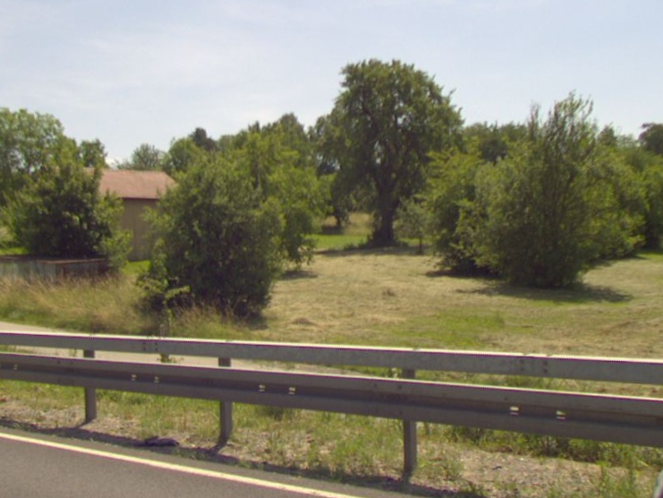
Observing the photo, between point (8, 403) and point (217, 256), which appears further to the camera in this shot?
point (217, 256)

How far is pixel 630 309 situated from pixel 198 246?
15.6 m

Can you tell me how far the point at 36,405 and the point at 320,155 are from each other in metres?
66.7

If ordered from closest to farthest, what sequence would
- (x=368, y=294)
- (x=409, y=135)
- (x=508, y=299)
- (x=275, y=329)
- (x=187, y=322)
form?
1. (x=187, y=322)
2. (x=275, y=329)
3. (x=508, y=299)
4. (x=368, y=294)
5. (x=409, y=135)

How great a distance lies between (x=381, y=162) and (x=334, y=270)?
74.5 feet

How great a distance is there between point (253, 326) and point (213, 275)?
2.27m

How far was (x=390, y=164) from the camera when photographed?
67865 mm

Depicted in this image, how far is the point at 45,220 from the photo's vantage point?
3405 cm

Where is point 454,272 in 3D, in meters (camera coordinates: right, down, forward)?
(6.06, 1.17, 45.69)

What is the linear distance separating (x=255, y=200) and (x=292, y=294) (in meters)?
10.5

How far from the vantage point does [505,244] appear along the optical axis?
1510 inches

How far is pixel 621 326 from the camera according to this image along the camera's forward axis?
2808 centimetres

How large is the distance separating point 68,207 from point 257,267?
1008cm

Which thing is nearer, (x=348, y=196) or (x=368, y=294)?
(x=368, y=294)

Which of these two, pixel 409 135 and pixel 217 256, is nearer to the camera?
pixel 217 256

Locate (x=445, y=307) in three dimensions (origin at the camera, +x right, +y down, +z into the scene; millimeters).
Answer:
(4092, 2084, 33304)

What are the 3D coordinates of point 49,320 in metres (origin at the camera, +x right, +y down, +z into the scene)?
(-9.26, 2.26, 28.51)

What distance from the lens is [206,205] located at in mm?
27490

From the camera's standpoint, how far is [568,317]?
30.9 metres

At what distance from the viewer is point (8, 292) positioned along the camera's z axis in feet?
112

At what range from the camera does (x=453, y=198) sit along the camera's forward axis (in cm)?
4566

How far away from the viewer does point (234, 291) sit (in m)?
28.2

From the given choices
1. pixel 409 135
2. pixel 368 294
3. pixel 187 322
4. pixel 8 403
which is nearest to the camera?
pixel 8 403
